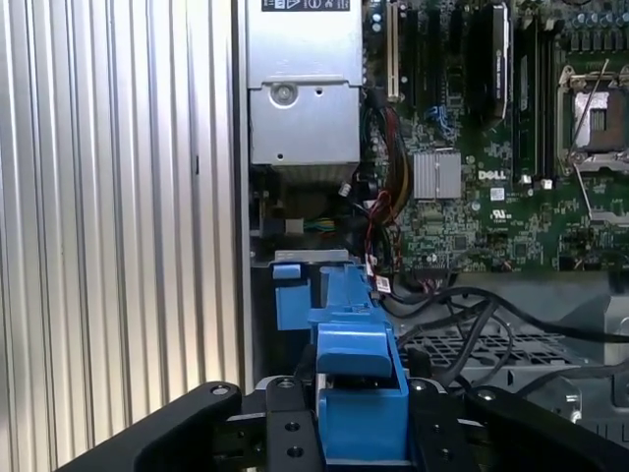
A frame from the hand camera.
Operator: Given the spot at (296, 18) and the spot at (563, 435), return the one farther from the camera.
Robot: the spot at (296, 18)
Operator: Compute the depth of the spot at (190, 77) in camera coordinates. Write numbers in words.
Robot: three hundred eighty millimetres
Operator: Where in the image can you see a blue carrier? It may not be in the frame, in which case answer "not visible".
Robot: (359, 393)
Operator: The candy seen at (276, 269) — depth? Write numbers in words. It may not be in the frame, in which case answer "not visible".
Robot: not visible
